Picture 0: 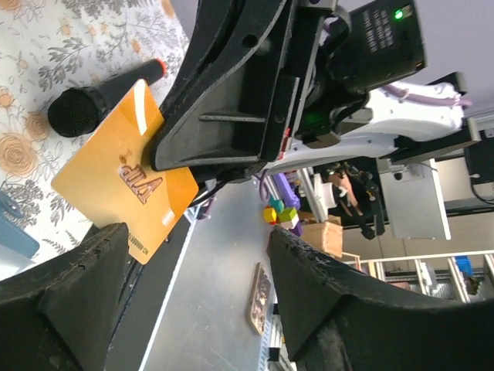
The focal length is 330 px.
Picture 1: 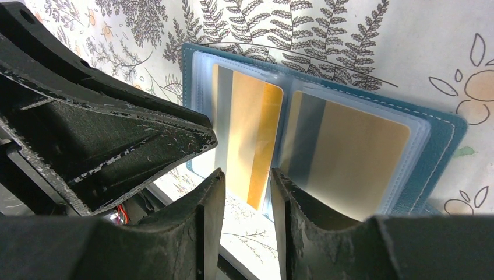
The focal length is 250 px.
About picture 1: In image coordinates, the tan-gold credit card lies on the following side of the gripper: right.
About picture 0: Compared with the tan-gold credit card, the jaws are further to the right in the image.
